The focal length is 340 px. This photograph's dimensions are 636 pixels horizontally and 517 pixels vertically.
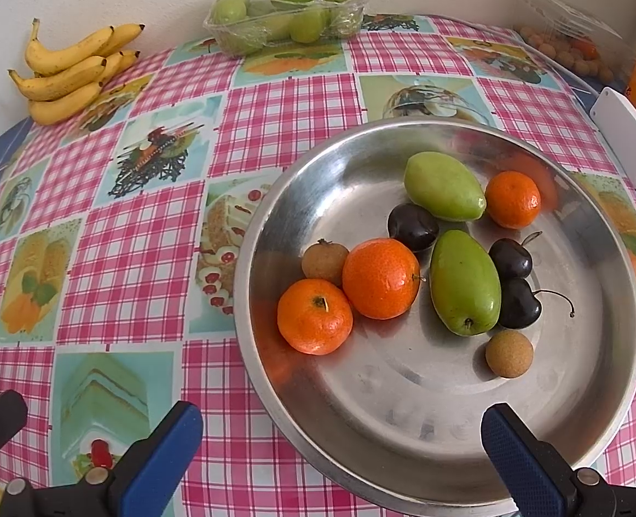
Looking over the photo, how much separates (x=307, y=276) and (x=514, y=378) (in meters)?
0.127

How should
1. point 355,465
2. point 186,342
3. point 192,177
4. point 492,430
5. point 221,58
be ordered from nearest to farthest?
1. point 492,430
2. point 355,465
3. point 186,342
4. point 192,177
5. point 221,58

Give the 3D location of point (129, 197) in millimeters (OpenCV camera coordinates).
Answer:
(-159, -56, 252)

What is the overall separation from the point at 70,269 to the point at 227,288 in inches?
6.17

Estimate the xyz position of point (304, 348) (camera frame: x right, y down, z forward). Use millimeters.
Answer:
(-7, 42, 154)

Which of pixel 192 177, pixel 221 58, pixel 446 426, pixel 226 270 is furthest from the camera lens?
pixel 221 58

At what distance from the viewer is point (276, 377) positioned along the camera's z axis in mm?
143

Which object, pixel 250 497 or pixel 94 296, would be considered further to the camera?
pixel 94 296

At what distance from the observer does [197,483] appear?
14.3cm

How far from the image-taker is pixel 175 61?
15.03 inches

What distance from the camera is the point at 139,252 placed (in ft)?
0.730

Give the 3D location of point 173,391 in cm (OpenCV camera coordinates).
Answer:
(-8.5, 7.3, 17.0)

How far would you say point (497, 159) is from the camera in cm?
20.5

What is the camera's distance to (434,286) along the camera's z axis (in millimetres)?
160

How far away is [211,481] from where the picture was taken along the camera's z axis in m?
0.143

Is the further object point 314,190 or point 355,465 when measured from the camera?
point 314,190

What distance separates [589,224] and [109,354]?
328 millimetres

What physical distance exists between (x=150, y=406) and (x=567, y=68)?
0.580 metres

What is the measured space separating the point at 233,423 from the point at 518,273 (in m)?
0.176

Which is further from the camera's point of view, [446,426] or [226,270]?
[226,270]

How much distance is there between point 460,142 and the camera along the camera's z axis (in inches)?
8.26

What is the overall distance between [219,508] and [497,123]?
34.8cm

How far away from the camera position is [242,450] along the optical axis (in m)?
0.151
